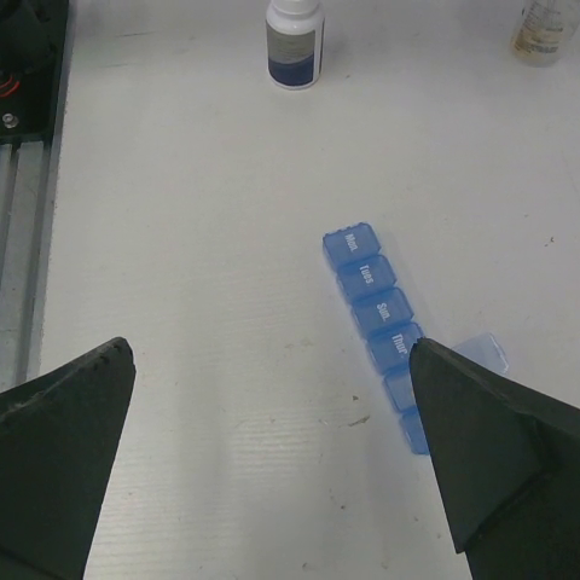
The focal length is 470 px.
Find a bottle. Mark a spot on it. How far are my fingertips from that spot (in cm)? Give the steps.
Where the fingertips would meet: at (272, 349), depth ≈ 14.9 cm
Bottle: at (295, 21), depth ≈ 38.4 cm
Ahead = object depth - fingertip depth = 38.4 - 14.9 = 23.5 cm
Right of the fingertips ≈ 1.6 cm
Down from the fingertips ≈ -24.1 cm
Total distance = √(ahead² + right² + down²) = √(23.5² + 1.6² + (-24.1)²) = 33.7 cm
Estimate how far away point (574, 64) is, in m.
0.447
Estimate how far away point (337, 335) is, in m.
0.353
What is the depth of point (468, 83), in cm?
44.1
